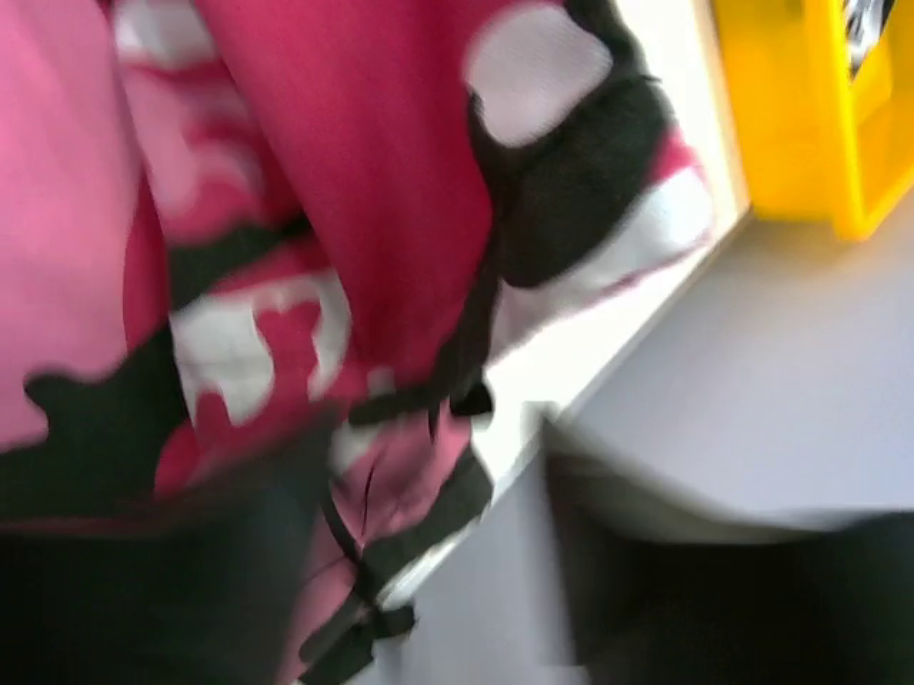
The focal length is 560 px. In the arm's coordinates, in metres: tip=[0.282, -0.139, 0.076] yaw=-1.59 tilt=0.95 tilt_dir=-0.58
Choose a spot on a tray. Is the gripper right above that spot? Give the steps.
Tray: pixel (800, 116)
Where the gripper would land: (338, 379)
Offset right in the picture ≈ 0.249 m
Offset up in the picture ≈ 0.125 m
Picture right, in the arm's axes = (cos(yaw), sin(yaw)) = (cos(-1.59), sin(-1.59)) = (-0.019, -1.000)
Picture up, in the arm's axes = (-sin(yaw), cos(yaw)) = (1.000, -0.019)
Move = offset right * picture right + offset up * picture up = 0.249 * (-0.019, -1.000) + 0.125 * (1.000, -0.019) = (0.120, -0.251) m
New position = tip + move = (0.282, -0.139) + (0.120, -0.251) = (0.402, -0.390) m
Distance to move = sqrt(0.120^2 + (-0.251)^2) = 0.278 m
Lined up (within 0.02 m)? 0.278 >= 0.02, so no
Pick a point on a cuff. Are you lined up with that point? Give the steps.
Cuff: pixel (356, 213)
Where the gripper would land: (338, 379)
Offset right in the picture ≈ -0.016 m, after correcting for the viewing angle (in raw pixels, the point is right of the landing spot)
Offset up in the picture ≈ 0.053 m
Picture right, in the arm's axes = (cos(yaw), sin(yaw)) = (cos(-1.59), sin(-1.59)) = (-0.019, -1.000)
Picture up, in the arm's axes = (-sin(yaw), cos(yaw)) = (1.000, -0.019)
Move = offset right * picture right + offset up * picture up = -0.016 * (-0.019, -1.000) + 0.053 * (1.000, -0.019) = (0.053, 0.015) m
New position = tip + move = (0.282, -0.139) + (0.053, 0.015) = (0.335, -0.124) m
Distance to move = sqrt(0.053^2 + 0.015^2) = 0.055 m
Lined up (within 0.02 m)? 0.055 >= 0.02, so no
